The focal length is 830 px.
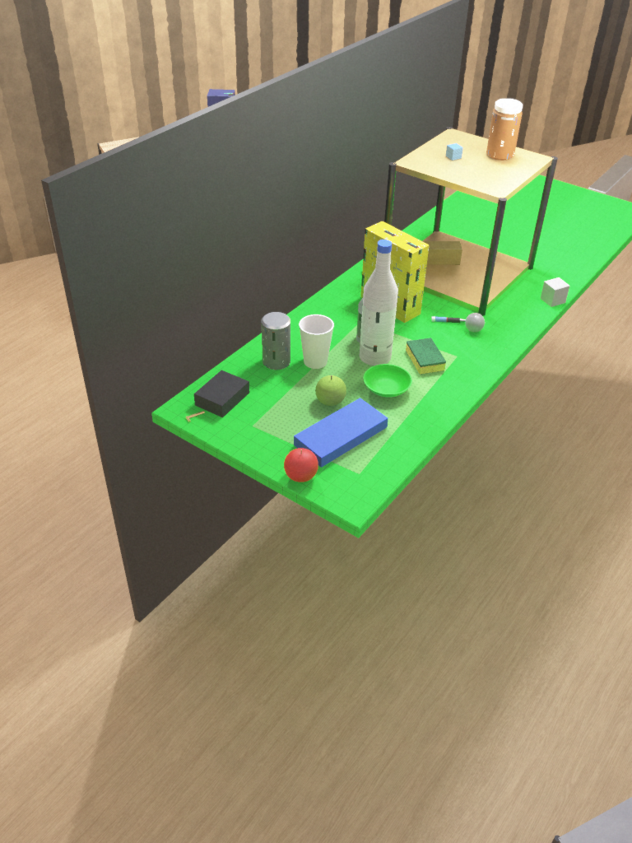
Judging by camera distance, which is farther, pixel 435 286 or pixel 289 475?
pixel 435 286

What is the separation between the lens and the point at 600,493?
2.923 metres

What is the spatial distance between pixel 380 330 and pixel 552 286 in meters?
0.533

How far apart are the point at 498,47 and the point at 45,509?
343.6 centimetres

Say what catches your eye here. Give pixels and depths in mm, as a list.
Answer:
- jar [504, 129]: 1989 mm
- block [454, 151]: 2026 mm

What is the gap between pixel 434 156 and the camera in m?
2.054

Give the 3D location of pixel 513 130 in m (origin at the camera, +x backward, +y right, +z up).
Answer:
(-1.993, 0.476, 0.702)

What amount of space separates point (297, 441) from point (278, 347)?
10.53 inches

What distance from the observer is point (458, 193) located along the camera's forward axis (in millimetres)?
2603

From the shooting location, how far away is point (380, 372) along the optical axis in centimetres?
188.8

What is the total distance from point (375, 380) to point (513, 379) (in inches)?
65.57

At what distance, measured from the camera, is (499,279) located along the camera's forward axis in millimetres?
2197

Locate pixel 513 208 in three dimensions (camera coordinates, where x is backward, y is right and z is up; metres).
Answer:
(-2.531, 0.607, 0.652)

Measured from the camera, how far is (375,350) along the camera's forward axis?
190.0 cm

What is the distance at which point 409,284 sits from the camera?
6.526ft

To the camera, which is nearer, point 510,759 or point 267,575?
point 510,759

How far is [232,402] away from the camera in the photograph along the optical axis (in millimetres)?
1794

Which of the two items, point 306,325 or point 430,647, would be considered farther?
point 430,647
